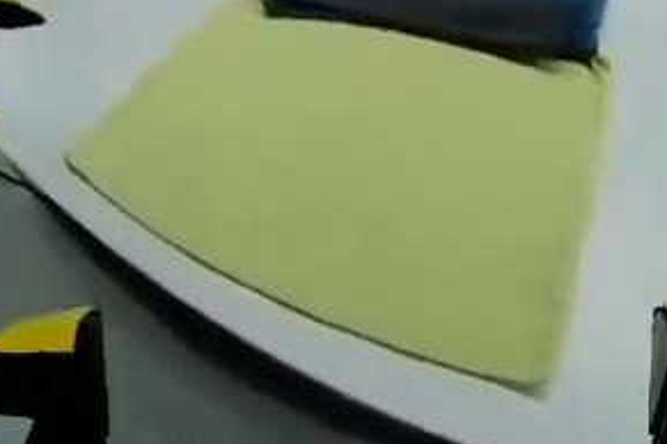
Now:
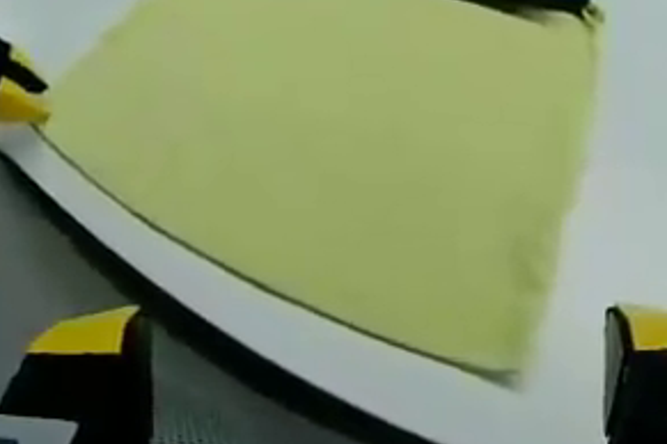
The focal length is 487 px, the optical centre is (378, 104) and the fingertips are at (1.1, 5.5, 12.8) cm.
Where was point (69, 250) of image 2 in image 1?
[115, 287]
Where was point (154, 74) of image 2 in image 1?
[193, 119]
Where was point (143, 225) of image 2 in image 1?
[186, 258]
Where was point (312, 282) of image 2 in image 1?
[349, 307]
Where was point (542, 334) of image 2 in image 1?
[564, 350]
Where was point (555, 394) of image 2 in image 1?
[580, 402]
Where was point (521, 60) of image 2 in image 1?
[536, 107]
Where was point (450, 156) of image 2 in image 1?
[475, 196]
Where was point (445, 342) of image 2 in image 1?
[473, 358]
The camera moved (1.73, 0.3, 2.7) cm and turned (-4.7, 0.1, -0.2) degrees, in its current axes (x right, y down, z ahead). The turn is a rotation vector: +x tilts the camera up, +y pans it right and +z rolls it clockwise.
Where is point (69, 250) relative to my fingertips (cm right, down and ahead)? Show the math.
Match in image 1: (115, 287)
Lens distortion: too large to triangulate
Depth by eye ≈ 25.5 cm
Right of the camera ≈ -19.7 cm
Down from the camera ≈ 9.4 cm
From the fingertips = (right, down, depth) - fingertips = (-19.7, 9.4, 25.5) - (1.1, 5.5, 12.8) = (-20.8, 3.9, 12.7) cm
Between the fingers? no
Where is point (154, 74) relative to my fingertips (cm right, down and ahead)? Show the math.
Match in image 1: (193, 119)
Lens distortion: too large to triangulate
Depth by eye ≈ 31.8 cm
Right of the camera ≈ -15.8 cm
Down from the camera ≈ -2.1 cm
From the fingertips = (right, down, depth) - fingertips = (-15.8, -2.1, 31.8) - (1.1, 5.5, 12.8) = (-16.9, -7.6, 19.0) cm
Between the fingers? no
